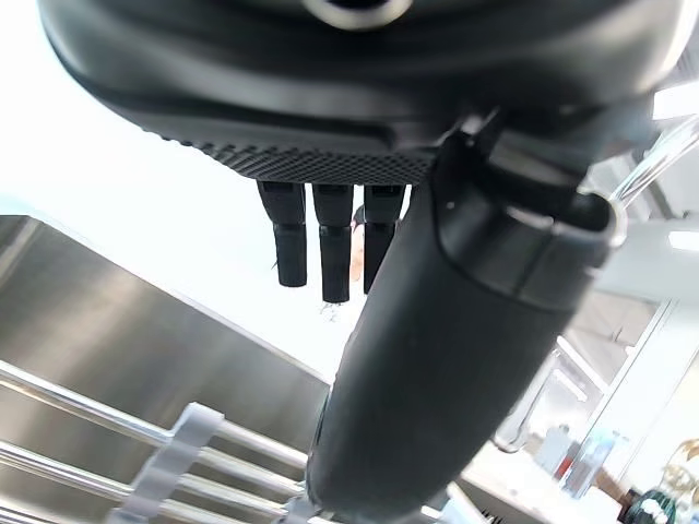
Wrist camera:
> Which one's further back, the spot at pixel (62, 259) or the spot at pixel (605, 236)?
The spot at pixel (62, 259).
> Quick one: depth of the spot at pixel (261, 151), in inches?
Somewhere near 2.5 inches.
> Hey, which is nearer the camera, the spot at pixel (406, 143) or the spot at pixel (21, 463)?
The spot at pixel (406, 143) is closer.
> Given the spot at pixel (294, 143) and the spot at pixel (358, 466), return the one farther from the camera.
The spot at pixel (358, 466), by depth.
